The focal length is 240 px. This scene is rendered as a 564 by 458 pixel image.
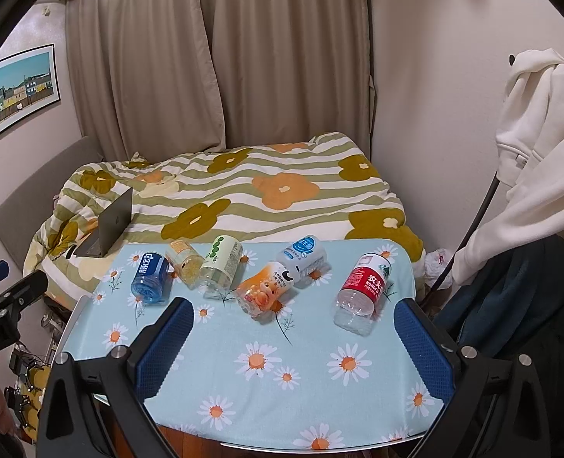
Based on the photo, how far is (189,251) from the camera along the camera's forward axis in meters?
0.43

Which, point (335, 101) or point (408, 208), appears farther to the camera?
point (335, 101)

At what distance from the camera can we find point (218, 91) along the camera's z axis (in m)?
1.23

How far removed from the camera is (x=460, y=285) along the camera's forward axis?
10.18 inches

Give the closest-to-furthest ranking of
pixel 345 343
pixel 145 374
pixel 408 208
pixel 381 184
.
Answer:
pixel 145 374, pixel 345 343, pixel 381 184, pixel 408 208

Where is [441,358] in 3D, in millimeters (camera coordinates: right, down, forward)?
(56, 46, 61)

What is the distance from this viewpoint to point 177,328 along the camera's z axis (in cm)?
9.3

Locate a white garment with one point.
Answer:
[543, 147]

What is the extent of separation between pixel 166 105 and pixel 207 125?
34.5 cm

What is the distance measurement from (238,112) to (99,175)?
3.257ft

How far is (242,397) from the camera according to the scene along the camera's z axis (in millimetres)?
268

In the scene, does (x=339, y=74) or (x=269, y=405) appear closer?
(x=269, y=405)

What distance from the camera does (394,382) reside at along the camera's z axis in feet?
0.85

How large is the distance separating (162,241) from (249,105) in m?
1.07

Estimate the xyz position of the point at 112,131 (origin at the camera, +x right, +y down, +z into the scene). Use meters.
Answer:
(-1.300, -0.741, 1.360)

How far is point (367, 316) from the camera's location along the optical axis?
0.34m

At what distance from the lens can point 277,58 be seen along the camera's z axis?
120.7 centimetres

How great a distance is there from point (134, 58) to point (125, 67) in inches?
3.96
